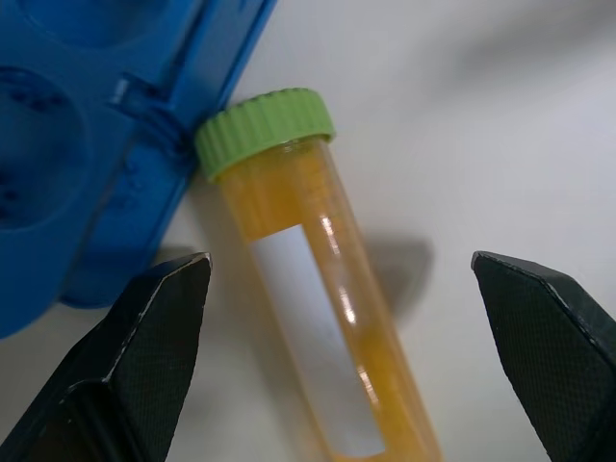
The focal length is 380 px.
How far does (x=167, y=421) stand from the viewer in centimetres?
7.1

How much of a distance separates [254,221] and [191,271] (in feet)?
0.064

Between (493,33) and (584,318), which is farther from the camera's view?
(493,33)

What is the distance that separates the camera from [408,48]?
116 millimetres

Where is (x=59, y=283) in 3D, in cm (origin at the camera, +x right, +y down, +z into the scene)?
(-4.5, 0.9, 6.9)

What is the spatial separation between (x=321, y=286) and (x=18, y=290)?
5.9cm

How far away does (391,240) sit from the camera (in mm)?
115

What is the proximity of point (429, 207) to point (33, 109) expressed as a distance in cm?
10.1

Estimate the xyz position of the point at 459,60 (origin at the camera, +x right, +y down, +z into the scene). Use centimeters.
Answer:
(4.6, -5.3, 11.6)

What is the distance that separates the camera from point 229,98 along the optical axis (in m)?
0.112

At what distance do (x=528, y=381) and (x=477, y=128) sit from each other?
2.92 inches

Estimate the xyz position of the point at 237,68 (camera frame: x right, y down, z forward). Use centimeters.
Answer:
(-2.0, -4.7, 10.9)

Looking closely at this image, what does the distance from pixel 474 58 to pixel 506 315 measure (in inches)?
3.12

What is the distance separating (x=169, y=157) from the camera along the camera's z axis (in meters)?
0.101

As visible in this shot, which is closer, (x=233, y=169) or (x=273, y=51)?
(x=233, y=169)

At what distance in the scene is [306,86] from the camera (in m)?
0.114

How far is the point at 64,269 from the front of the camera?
68 mm

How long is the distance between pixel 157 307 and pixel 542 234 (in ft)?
0.365

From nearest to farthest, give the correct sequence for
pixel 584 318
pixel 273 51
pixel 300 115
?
pixel 584 318
pixel 300 115
pixel 273 51

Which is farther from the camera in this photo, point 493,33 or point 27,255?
point 493,33

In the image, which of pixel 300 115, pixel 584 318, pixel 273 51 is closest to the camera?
pixel 584 318

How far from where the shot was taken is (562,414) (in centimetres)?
6.7

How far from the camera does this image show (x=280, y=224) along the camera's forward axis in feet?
0.296
